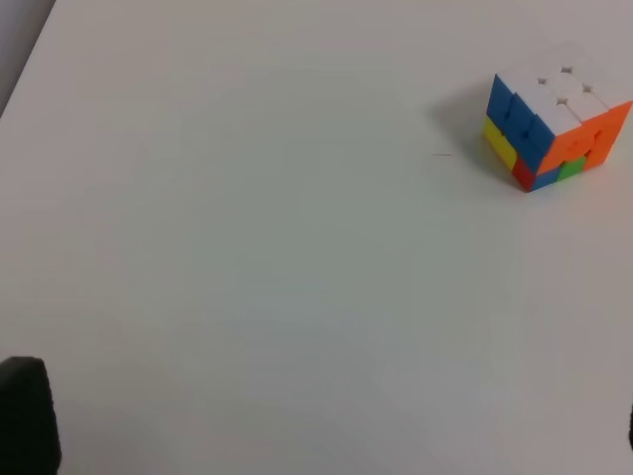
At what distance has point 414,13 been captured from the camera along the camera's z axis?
0.526m

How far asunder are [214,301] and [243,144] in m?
0.115

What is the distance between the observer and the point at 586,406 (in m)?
0.367

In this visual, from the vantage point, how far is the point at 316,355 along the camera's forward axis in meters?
0.386

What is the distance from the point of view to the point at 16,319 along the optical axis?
0.403 m

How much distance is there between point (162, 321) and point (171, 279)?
0.027 metres

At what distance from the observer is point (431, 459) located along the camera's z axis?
1.165 ft

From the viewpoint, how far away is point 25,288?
16.26 inches

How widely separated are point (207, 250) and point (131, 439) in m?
0.114

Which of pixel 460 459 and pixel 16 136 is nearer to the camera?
pixel 460 459

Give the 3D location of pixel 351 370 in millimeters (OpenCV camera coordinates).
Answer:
(19, 71, 381)

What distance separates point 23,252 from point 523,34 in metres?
0.365

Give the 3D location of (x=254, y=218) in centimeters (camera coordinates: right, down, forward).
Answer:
(-3.8, -1.2, 43.5)

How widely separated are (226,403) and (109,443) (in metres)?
0.061

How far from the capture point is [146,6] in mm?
538

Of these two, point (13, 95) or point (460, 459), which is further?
point (13, 95)

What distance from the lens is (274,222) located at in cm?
43.2

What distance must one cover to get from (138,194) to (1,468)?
1.166 ft

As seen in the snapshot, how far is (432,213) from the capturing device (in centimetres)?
43.2

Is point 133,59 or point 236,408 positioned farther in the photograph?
point 133,59

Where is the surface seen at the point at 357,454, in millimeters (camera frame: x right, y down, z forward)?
(20, 108, 357)
